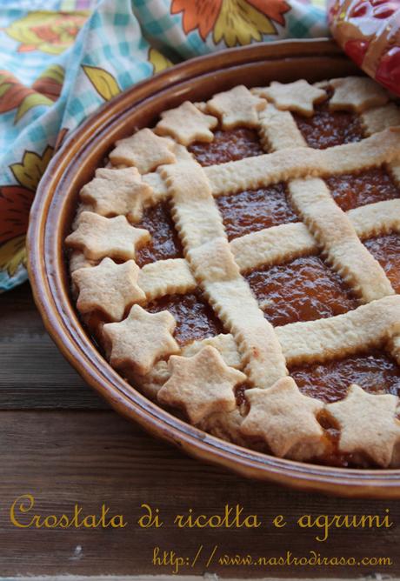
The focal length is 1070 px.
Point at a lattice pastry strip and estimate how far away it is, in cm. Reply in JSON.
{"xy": [222, 271], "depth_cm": 63.5}
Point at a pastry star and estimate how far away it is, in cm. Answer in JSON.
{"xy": [201, 384], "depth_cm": 58.1}
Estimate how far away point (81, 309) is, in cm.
61.7
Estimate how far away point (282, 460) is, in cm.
55.3
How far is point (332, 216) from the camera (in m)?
0.659
